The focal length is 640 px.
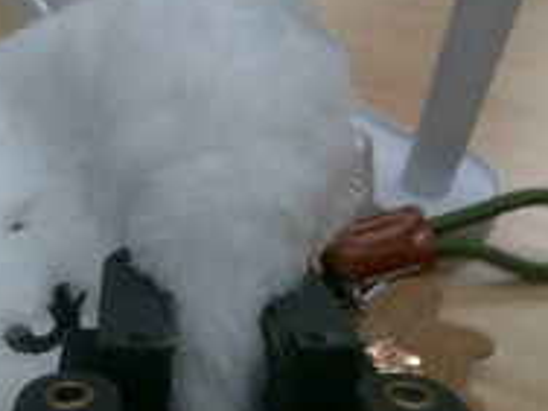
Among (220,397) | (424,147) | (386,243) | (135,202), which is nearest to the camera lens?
(220,397)

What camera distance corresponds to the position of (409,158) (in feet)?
0.915

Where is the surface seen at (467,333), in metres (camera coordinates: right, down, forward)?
(0.061, 0.042, 0.217)

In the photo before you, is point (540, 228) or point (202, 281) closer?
point (202, 281)

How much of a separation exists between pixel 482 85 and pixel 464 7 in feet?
0.093

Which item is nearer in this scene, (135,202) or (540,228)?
(135,202)

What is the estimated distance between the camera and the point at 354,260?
241mm

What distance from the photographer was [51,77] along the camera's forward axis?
144 millimetres

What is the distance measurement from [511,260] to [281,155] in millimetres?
164

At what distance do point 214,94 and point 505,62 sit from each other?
0.907 feet

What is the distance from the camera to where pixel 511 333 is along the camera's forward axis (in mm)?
224

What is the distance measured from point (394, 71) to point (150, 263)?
0.281 m

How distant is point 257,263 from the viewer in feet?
0.304

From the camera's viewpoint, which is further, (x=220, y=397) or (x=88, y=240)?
(x=88, y=240)

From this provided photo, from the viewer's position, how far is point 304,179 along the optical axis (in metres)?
0.102

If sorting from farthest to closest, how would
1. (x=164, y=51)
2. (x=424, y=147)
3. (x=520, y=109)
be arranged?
(x=520, y=109) → (x=424, y=147) → (x=164, y=51)

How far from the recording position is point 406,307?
228 millimetres

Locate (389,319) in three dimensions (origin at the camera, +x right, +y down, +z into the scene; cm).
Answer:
(3.8, 3.9, 22.4)

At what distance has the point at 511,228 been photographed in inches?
10.65

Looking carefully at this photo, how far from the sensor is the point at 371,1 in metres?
0.412

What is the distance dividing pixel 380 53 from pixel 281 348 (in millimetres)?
304

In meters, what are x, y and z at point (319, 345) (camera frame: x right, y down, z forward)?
(0.005, 0.017, 0.078)

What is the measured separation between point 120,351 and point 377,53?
1.030ft
